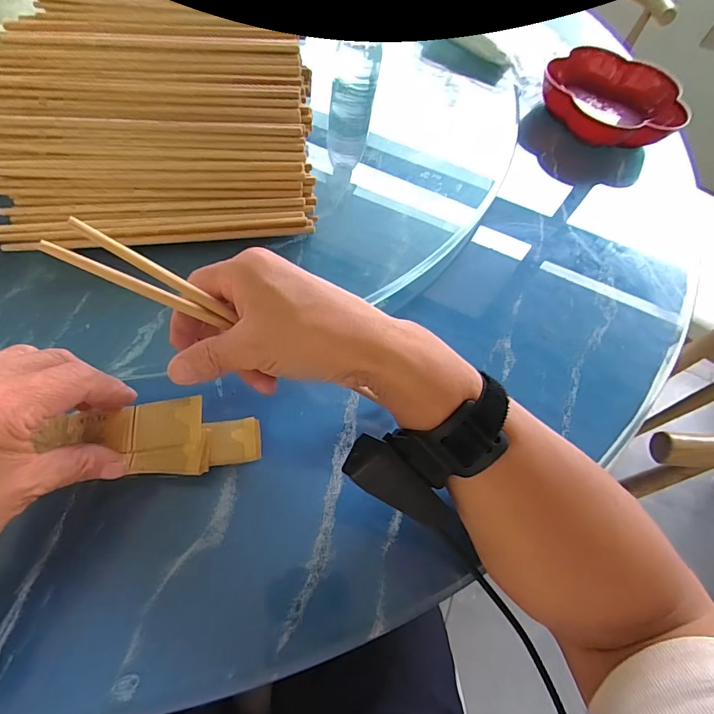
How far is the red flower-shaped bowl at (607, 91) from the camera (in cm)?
57.4
